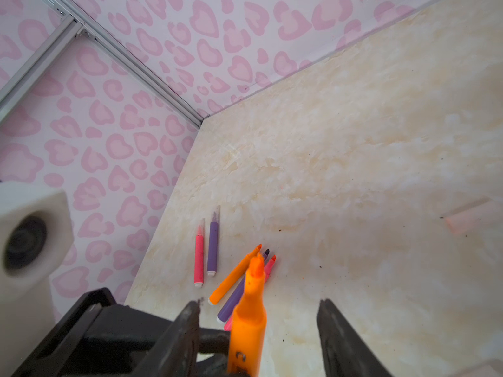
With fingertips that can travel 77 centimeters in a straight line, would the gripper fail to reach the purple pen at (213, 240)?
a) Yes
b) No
b)
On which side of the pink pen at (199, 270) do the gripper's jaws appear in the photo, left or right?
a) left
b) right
b)
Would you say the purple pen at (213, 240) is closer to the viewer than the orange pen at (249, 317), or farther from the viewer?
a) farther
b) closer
a)
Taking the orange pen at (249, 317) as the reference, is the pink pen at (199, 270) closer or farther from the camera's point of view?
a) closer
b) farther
b)
